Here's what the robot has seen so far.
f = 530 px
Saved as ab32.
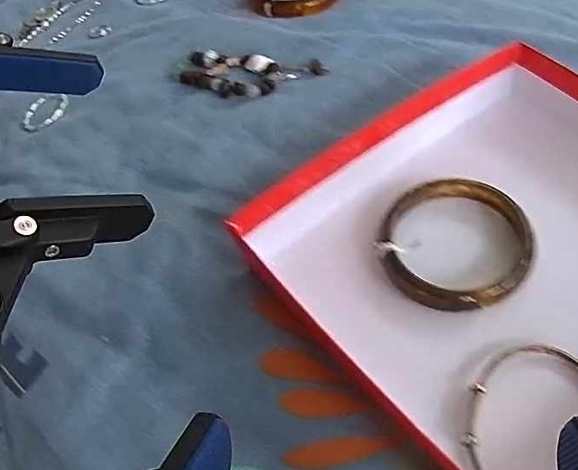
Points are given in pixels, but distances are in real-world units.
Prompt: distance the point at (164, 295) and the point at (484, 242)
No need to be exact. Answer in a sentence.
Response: They're about 159 millimetres apart.

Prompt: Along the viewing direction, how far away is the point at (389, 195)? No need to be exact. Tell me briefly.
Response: Looks like 272 millimetres.

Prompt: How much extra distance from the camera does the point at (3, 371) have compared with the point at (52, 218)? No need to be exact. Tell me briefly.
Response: by 100 millimetres

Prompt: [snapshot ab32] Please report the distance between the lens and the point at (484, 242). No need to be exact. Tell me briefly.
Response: Around 247 millimetres.

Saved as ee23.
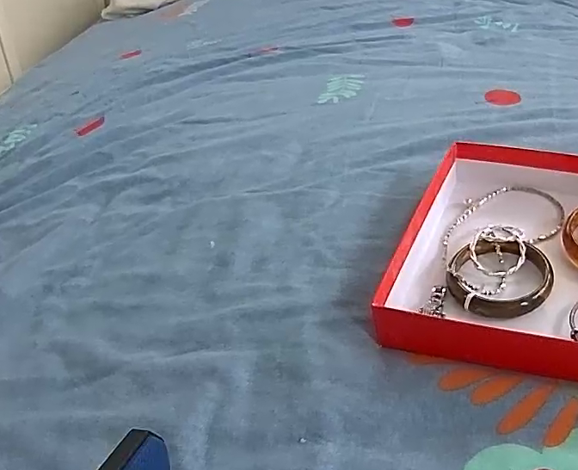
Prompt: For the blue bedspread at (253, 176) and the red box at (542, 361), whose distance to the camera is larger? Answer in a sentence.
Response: The blue bedspread is further.

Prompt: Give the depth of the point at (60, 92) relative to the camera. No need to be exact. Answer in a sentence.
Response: It's 923 millimetres away.

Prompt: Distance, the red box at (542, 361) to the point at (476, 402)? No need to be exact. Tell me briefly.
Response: About 45 millimetres.

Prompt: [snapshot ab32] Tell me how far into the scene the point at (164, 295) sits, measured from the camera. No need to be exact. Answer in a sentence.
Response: The depth is 254 millimetres.

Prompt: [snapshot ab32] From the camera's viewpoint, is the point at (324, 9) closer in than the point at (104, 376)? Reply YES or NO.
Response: NO

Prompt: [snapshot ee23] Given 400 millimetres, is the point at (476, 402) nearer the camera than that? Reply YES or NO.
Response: YES

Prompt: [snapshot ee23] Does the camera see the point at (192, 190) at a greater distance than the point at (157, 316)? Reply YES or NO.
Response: YES

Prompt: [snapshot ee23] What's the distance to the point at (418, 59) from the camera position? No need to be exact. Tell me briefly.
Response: 728 millimetres, roughly.

